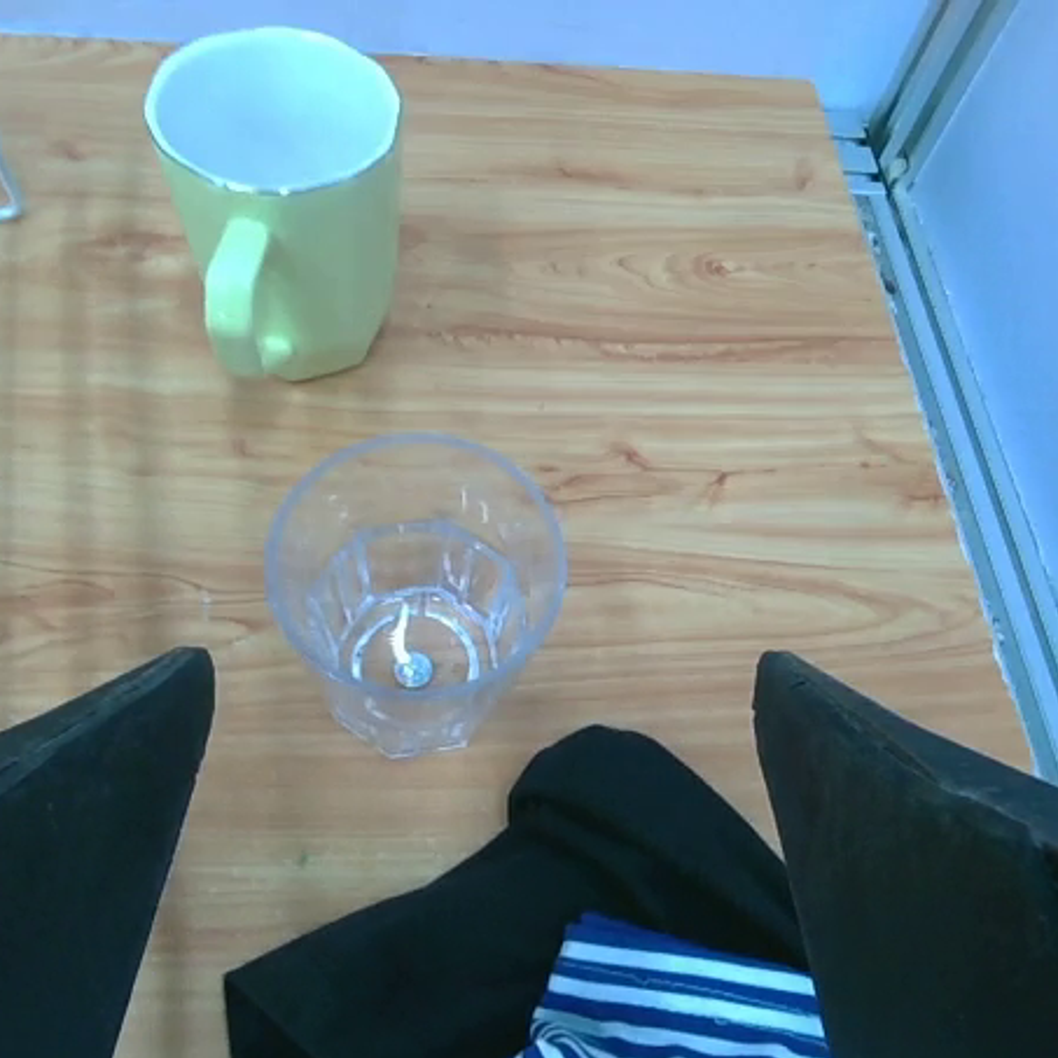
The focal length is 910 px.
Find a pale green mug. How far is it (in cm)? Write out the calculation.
Location: (274, 122)
Edges: (184, 228), (398, 167)
Span in the image = sqrt((398 - 184)^2 + (228 - 167)^2) = 223 px
Real span ≈ 7.5 cm
Distance from the camera = focal length * real span / span in the image = 910 * 7.5 / 223 = 30.6 cm
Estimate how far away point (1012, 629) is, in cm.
38.6
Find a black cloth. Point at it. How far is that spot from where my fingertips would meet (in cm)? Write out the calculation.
Where the fingertips would meet: at (479, 674), depth ≈ 14.9 cm
Black cloth: at (363, 1021), depth ≈ 23.9 cm
Forward = object depth - fingertip depth = 23.9 - 14.9 = 9.0 cm
Right of the fingertips ≈ -3.5 cm
Down from the fingertips ≈ 10.4 cm
Straight-line distance = sqrt(forward^2 + right^2 + down^2) = sqrt(9.0^2 + (-3.5)^2 + 10.4^2) = 14.2 cm
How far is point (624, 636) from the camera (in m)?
0.347
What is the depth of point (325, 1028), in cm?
23.7
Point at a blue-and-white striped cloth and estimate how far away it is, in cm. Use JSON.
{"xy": [652, 1026], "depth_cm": 22.9}
